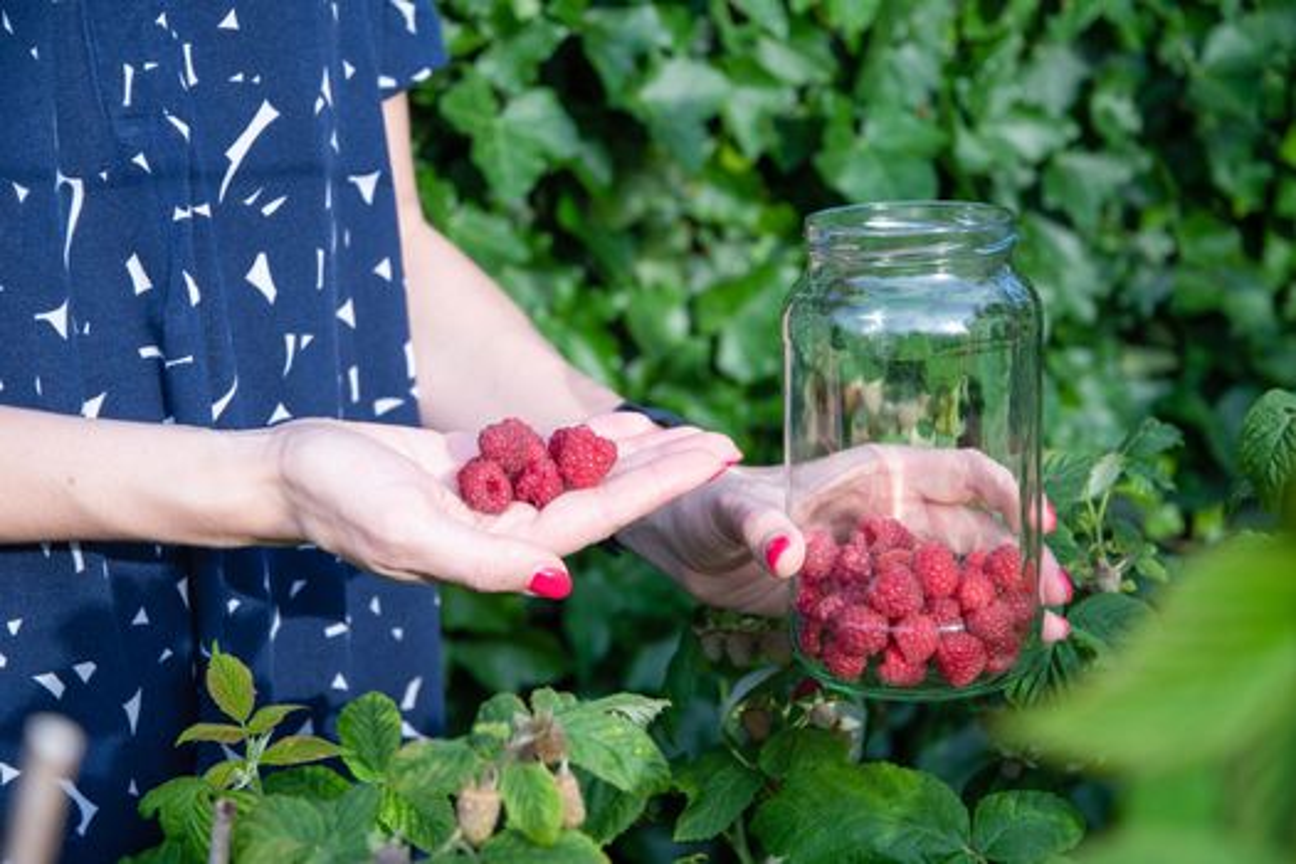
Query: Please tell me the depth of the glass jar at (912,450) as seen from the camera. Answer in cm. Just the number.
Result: 105
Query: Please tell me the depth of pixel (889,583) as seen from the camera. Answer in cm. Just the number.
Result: 98
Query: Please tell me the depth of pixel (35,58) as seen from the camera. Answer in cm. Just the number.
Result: 99
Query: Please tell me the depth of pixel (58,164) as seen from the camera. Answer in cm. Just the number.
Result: 100
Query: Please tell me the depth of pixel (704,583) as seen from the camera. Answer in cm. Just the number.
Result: 106
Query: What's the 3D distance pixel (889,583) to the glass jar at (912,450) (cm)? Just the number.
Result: 9
